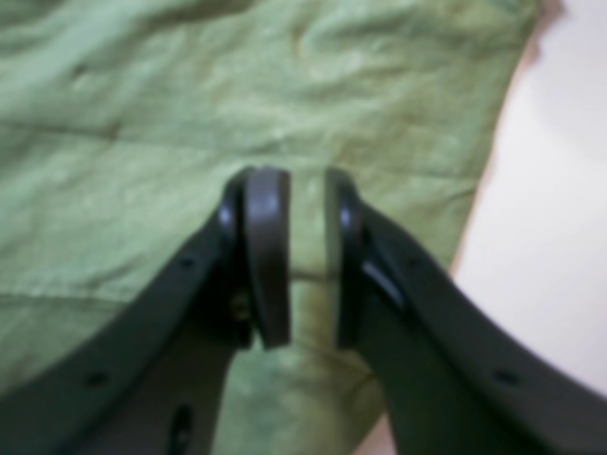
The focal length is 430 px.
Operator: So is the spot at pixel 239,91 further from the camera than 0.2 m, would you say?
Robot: No
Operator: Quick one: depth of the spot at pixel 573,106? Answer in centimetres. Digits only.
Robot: 17.1
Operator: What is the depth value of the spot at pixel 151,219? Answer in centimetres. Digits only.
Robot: 14.0
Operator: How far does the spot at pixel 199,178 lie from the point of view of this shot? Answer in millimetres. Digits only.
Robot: 145
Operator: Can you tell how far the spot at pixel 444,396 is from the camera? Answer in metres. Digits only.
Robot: 0.063
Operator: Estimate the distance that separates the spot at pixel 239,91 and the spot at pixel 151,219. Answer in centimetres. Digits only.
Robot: 5.4
